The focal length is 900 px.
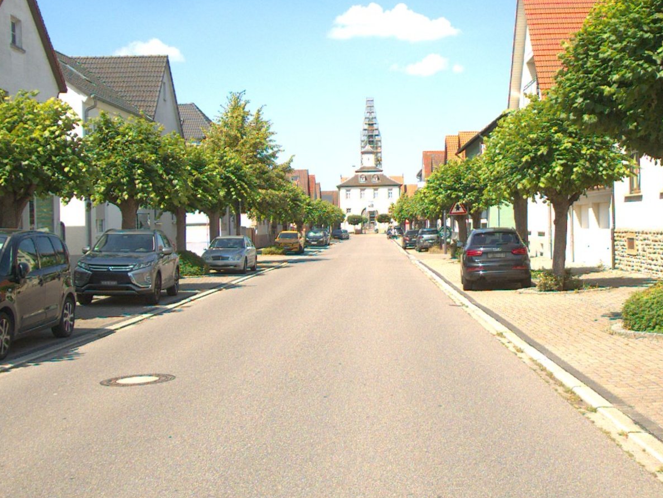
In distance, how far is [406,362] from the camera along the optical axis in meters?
10.7

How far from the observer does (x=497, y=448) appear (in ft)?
21.0

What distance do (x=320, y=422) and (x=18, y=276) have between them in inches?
265

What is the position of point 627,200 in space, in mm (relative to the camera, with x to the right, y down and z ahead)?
(9128, -1439, 27403)

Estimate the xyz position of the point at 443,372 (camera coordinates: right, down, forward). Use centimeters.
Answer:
(123, 129, 990)

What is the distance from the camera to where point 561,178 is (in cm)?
2069

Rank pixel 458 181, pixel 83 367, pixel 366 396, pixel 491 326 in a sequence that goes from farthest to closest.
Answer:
pixel 458 181 → pixel 491 326 → pixel 83 367 → pixel 366 396

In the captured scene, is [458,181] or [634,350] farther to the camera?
[458,181]

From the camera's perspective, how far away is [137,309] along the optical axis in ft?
65.3

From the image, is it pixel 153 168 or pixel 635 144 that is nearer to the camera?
pixel 635 144

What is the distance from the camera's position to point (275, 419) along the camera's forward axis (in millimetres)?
7352

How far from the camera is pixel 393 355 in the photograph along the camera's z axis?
11.2 m

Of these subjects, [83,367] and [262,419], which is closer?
[262,419]

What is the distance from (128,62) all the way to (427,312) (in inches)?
1190

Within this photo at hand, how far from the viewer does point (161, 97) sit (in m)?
43.1

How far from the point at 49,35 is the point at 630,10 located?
21.3 m

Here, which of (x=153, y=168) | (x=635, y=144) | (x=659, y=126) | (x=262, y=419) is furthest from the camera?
(x=153, y=168)

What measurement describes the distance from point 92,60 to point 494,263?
2773 cm

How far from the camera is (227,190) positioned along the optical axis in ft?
129

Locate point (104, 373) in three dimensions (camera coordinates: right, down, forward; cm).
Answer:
(-258, 134, 1040)

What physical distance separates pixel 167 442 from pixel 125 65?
39.2 metres

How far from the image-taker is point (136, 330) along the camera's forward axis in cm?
1568

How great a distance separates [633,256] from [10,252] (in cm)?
1969
